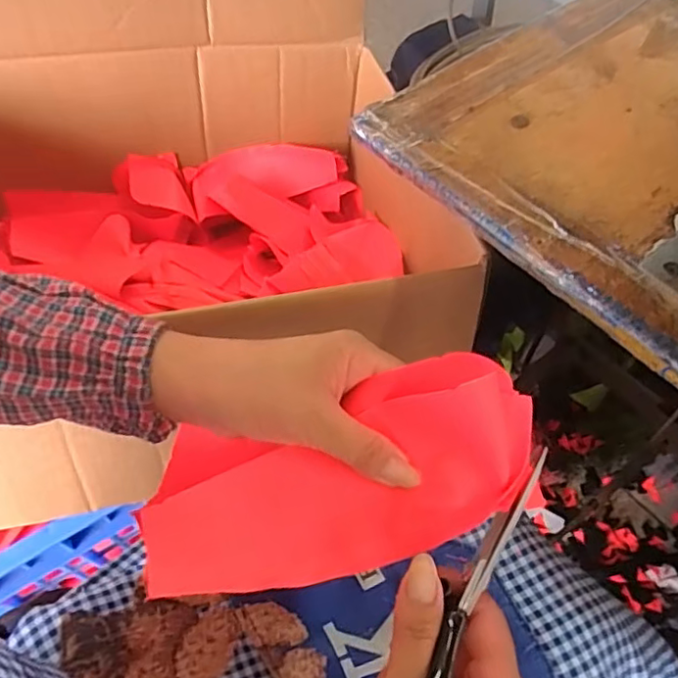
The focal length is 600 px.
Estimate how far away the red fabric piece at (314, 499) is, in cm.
29.6
